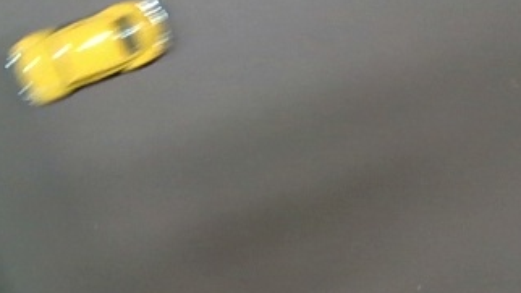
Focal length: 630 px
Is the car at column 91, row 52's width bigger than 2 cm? Yes.
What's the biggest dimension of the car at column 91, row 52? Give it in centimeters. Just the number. 12.4
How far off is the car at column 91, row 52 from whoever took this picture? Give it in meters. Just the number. 0.457
